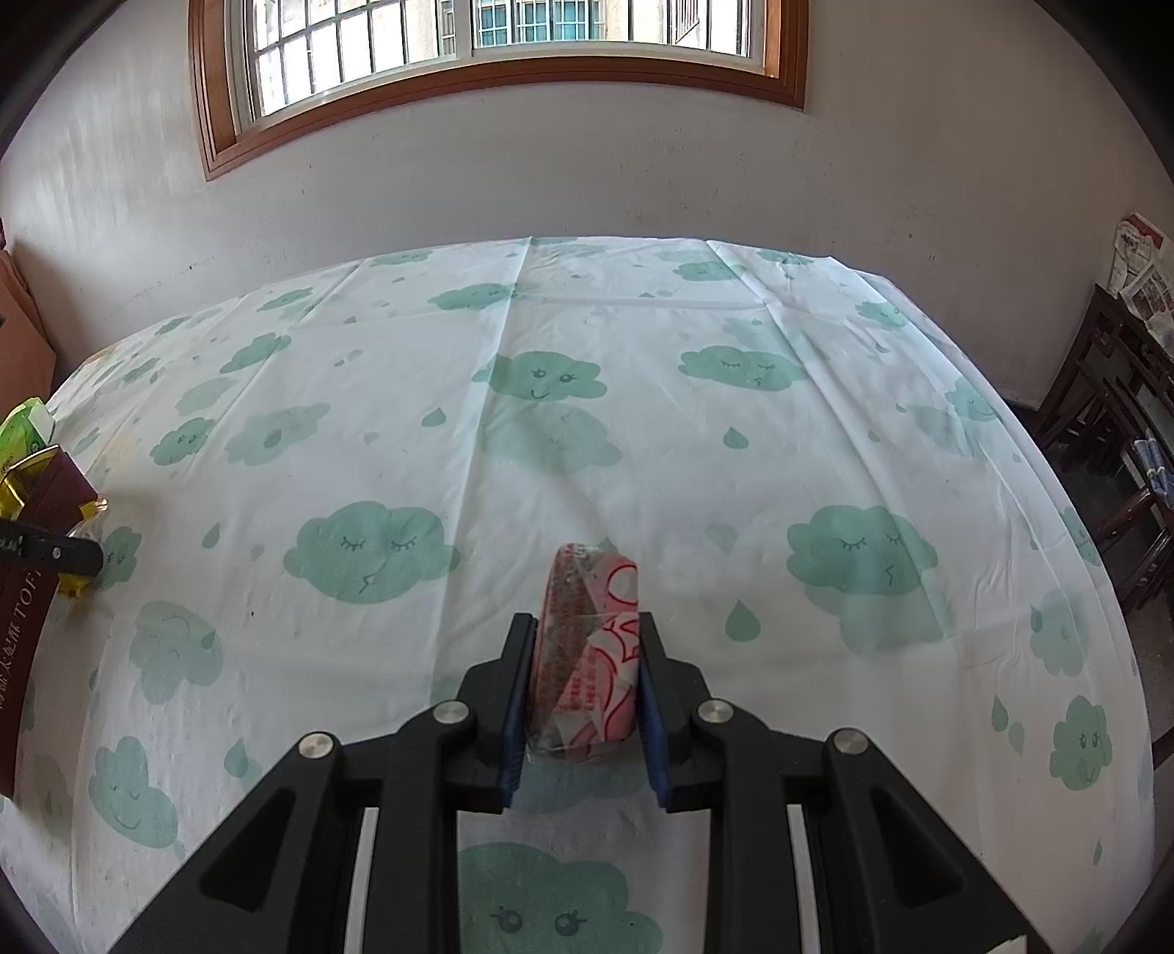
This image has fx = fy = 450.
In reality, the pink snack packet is 0.9 inches wide.
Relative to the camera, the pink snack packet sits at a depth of 3.6 inches.
